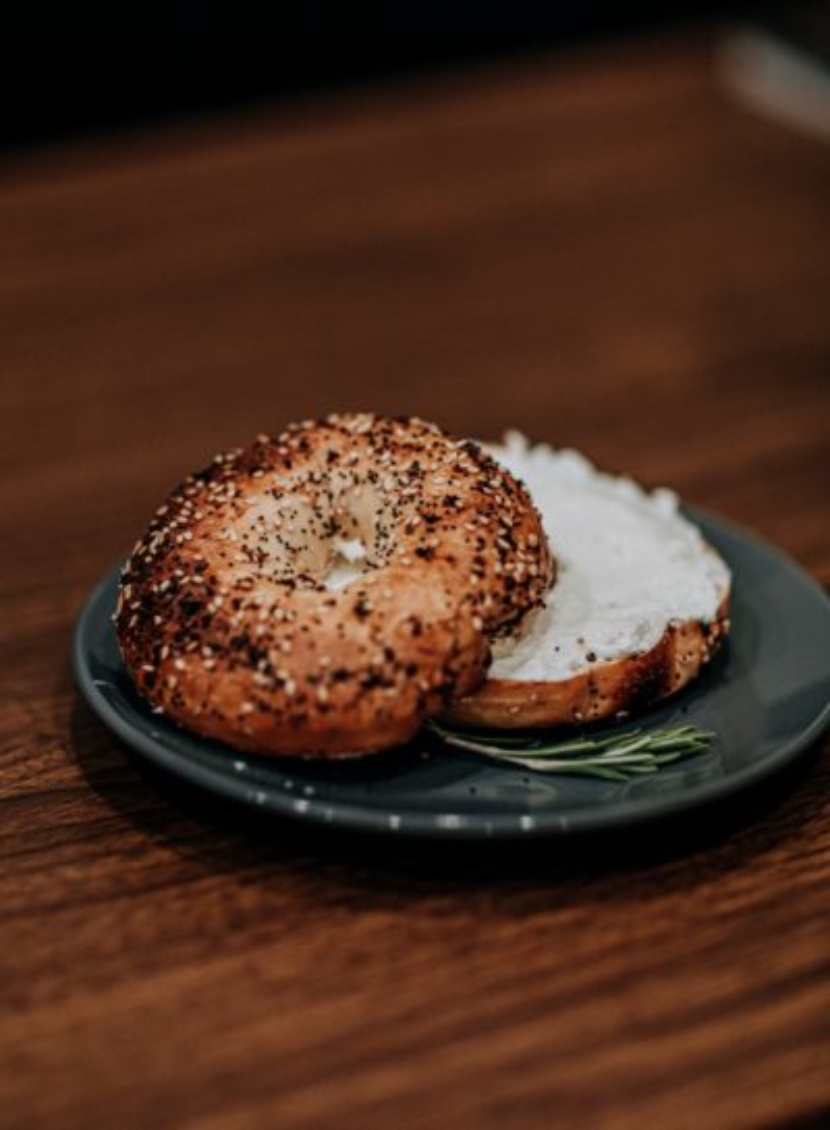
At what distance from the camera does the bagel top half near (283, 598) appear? Roughly 52.3 centimeters
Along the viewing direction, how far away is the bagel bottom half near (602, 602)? Roughly 57.1 centimeters
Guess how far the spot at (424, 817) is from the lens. Roughly 50.1 centimeters
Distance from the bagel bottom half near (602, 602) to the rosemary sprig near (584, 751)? Roughly 5.7 centimeters
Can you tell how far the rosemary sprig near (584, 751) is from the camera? Roughly 52.7 centimeters
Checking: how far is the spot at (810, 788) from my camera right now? Roughly 54.7 centimeters
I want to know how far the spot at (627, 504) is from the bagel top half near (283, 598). Roughly 13.8 centimeters
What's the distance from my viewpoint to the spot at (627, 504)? Roughly 62.2 centimeters
